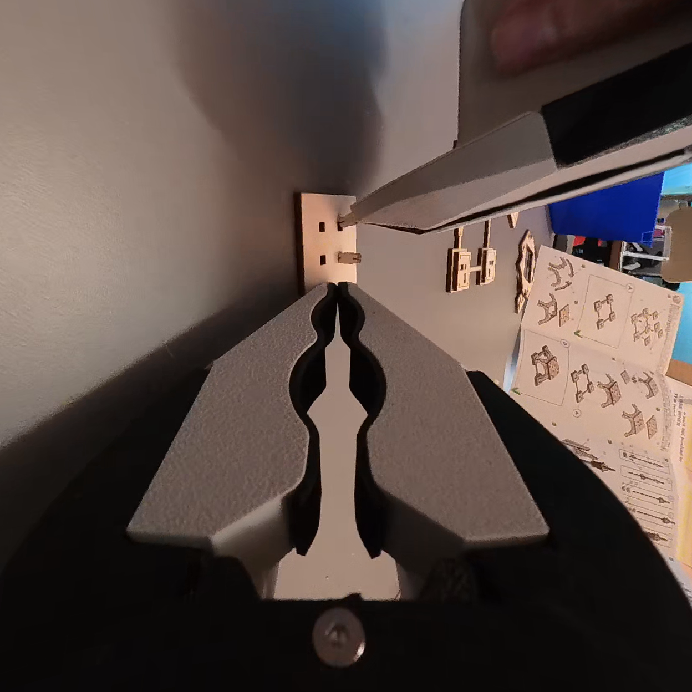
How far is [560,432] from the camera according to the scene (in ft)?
1.395

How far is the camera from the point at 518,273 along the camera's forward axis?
40.9cm

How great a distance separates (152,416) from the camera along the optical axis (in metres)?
0.083

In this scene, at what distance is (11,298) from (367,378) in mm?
70

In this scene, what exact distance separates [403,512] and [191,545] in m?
0.031

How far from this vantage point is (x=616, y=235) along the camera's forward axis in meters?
0.500

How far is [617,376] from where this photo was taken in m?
0.447

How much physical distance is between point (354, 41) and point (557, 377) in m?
0.375

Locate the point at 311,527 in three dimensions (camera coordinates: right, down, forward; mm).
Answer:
(-6, 32, 81)

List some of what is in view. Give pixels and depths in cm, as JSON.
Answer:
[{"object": "plate", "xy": [313, 209], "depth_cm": 14.1}, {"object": "blue bin", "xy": [601, 209], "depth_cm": 47.1}]

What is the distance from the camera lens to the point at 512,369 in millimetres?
437

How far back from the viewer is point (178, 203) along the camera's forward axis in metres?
0.102

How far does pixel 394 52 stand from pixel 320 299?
122 millimetres

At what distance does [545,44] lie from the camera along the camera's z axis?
101mm

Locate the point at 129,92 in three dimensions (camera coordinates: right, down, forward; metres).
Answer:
(-0.044, -0.052, 0.089)
